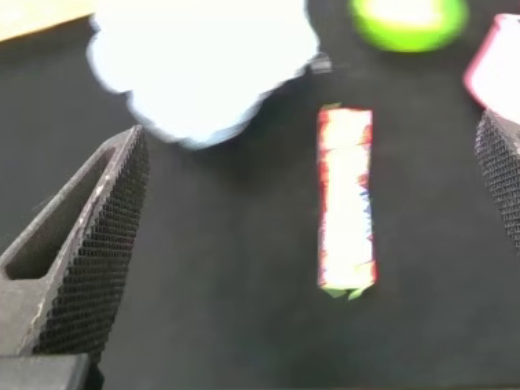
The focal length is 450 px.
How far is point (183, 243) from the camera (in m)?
0.295
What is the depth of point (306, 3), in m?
0.375
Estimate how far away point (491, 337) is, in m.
0.292
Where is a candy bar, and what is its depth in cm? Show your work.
Pixel: (345, 201)
Edges: (347, 109), (347, 294)
Apparent size = 294 − 109 = 185 px
Physical size ≈ 13.0 cm
Distance from the camera = focal length × physical size / apparent size = 450 × 13.0 / 185 = 31.6 cm
